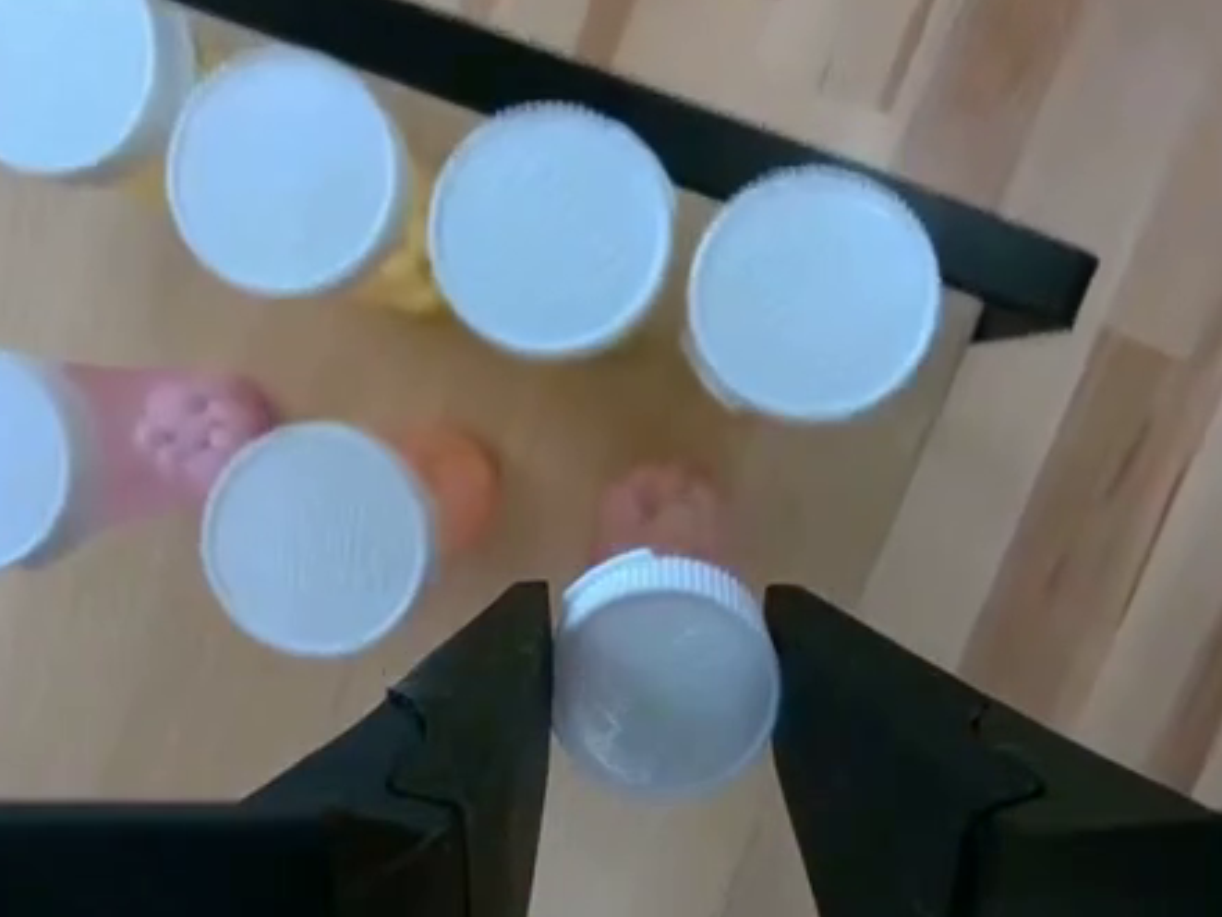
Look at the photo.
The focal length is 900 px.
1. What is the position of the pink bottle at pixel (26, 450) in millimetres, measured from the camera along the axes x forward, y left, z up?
(98, 62, 2)
